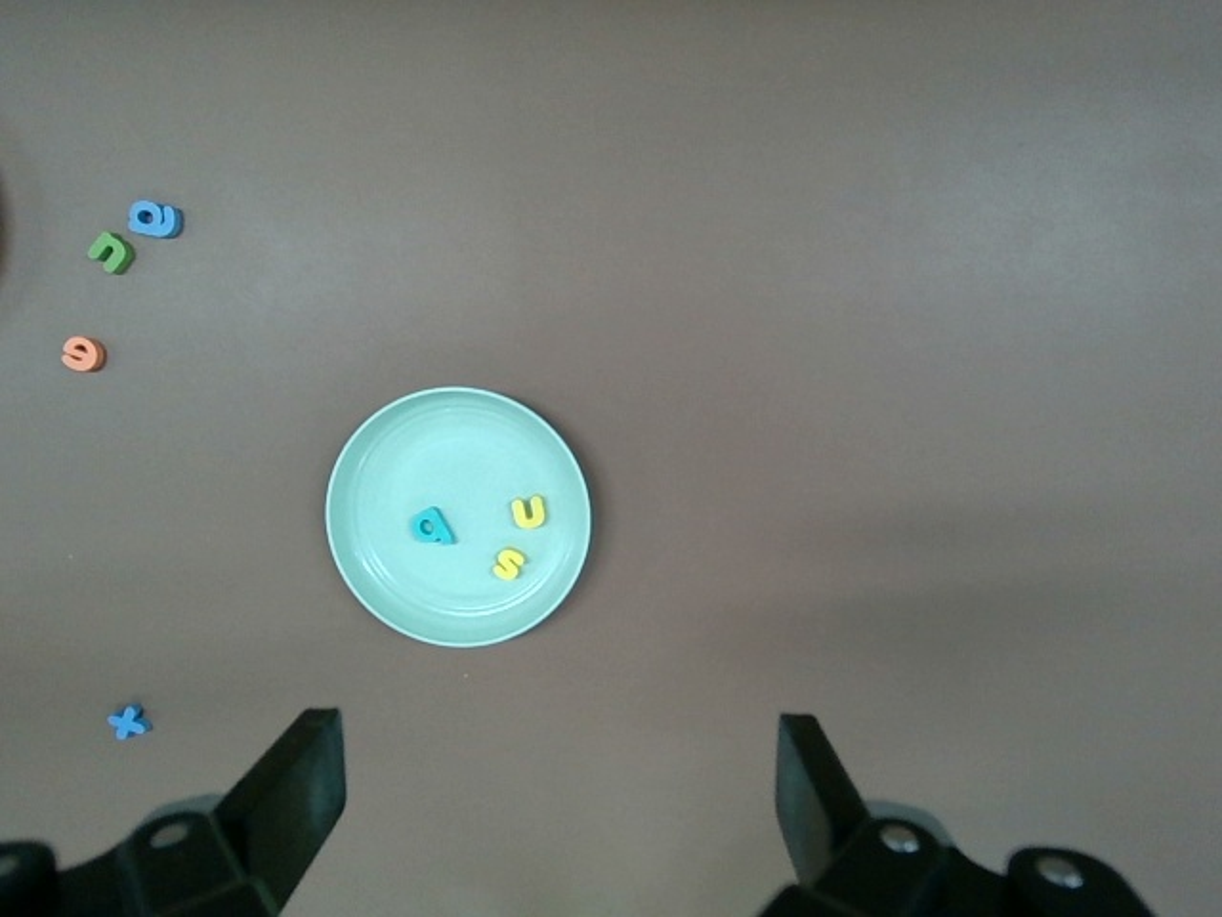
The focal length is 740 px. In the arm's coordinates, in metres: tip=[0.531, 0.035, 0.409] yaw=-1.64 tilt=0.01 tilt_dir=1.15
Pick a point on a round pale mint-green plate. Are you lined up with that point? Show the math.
Round pale mint-green plate: pixel (464, 453)
Where the gripper would land: (603, 480)
Error right in the image ≈ -0.105 m
Error up in the image ≈ 0.023 m
Image right, in the arm's axes = (cos(yaw), sin(yaw)) = (cos(-1.64), sin(-1.64)) = (-0.069, -0.998)
Image up, in the arm's axes = (-sin(yaw), cos(yaw)) = (0.998, -0.069)
Move = error right * image right + error up * image up = -0.105 * (-0.069, -0.998) + 0.023 * (0.998, -0.069) = (0.030, 0.103) m
Target = tip + move = (0.531, 0.035) + (0.030, 0.103) = (0.561, 0.138) m
Length of the move = sqrt(0.030^2 + 0.103^2) = 0.107 m
Lined up (within 0.02 m)? 0.107 >= 0.02, so no
